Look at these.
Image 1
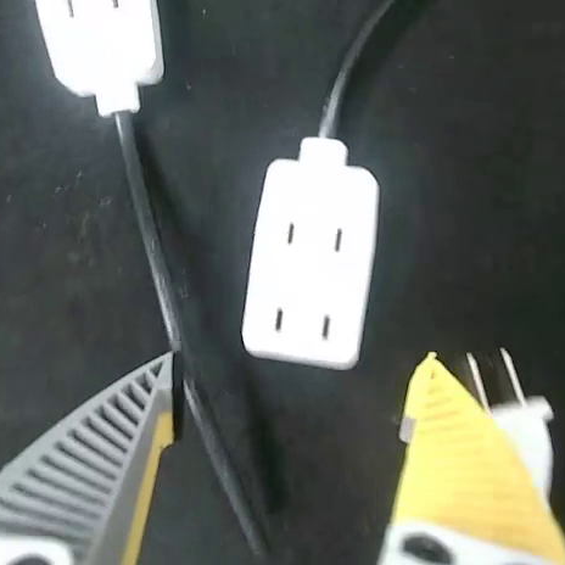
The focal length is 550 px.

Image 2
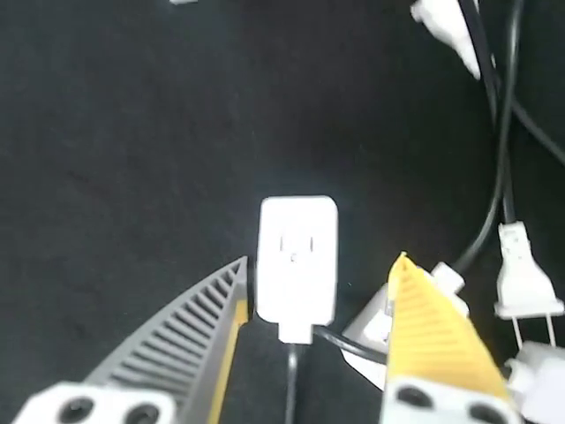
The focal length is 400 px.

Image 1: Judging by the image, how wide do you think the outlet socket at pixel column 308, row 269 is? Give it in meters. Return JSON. {"answer_m": 0.028}
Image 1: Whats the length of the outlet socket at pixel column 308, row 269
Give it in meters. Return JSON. {"answer_m": 0.055}
